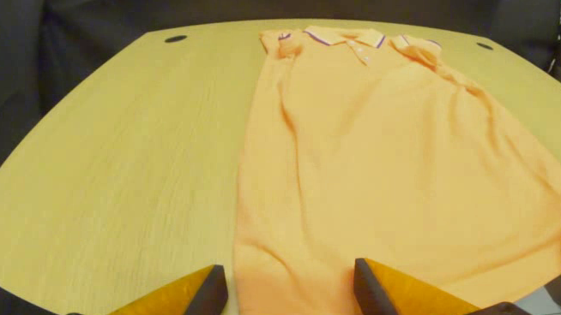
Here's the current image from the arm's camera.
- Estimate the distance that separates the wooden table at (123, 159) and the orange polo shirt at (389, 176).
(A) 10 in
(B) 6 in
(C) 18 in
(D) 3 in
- A
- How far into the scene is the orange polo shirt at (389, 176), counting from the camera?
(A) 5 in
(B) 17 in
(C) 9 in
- C
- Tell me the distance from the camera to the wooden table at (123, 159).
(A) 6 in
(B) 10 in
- B
